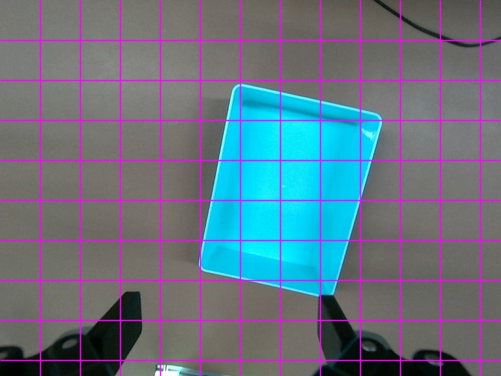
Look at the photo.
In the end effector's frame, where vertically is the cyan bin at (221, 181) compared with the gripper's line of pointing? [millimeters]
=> up by 29
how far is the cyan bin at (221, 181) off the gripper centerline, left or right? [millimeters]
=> left by 39
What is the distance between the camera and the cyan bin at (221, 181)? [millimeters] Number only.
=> 538
